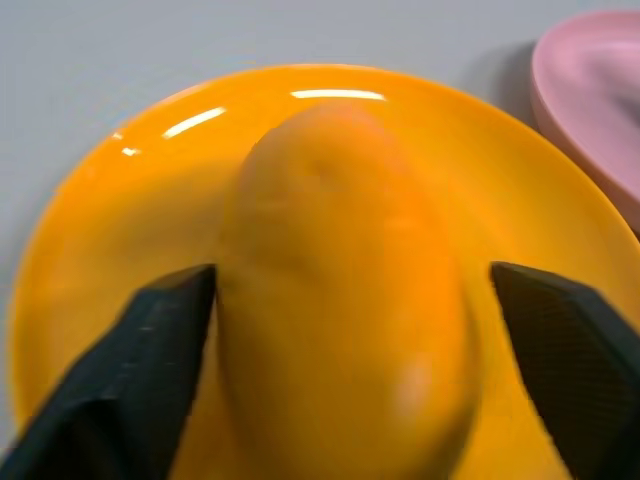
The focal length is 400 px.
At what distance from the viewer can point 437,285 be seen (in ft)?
0.26

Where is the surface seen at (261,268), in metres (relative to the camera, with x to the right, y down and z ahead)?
(-0.012, 0.005, 0.083)

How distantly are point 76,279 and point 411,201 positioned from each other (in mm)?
108

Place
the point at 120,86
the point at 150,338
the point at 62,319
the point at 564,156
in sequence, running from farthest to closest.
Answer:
the point at 120,86 > the point at 564,156 > the point at 62,319 > the point at 150,338

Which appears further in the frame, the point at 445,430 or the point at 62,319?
the point at 62,319

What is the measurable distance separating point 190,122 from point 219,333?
0.10 m

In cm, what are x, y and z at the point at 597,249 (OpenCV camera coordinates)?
(10.3, 0.2, 14.6)

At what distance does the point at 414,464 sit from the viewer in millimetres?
66

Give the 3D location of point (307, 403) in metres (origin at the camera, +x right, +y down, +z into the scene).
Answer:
(-0.002, 0.029, 0.070)

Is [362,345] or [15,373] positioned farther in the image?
[15,373]

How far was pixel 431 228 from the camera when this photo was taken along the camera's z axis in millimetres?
85

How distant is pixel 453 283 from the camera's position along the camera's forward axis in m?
0.08

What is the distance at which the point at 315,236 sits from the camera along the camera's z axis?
0.259 feet

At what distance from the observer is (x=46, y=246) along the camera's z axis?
126mm

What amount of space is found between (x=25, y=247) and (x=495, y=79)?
0.761ft

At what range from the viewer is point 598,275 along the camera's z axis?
14.2 cm

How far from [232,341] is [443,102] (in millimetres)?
148

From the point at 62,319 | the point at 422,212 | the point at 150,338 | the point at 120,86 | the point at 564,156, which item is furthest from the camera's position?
the point at 120,86

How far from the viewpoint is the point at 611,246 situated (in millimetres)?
144

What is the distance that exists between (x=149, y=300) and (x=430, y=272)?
2.10 inches

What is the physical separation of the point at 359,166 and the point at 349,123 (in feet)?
0.05

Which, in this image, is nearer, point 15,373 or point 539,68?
point 15,373

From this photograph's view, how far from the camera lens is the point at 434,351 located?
0.236 feet
